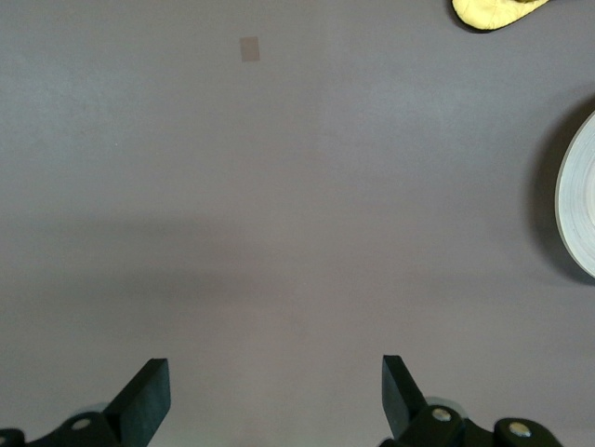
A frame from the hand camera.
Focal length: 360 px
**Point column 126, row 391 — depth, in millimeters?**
That's 122 mm.

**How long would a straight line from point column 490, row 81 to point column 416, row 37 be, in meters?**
Roughly 0.118 m in a straight line.

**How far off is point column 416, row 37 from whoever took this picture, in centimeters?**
Point column 416, row 37 sits about 47.1 cm away.

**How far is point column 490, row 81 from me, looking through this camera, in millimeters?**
485 mm, roughly.

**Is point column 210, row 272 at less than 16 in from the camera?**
Nope

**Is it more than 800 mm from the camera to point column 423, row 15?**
Nope

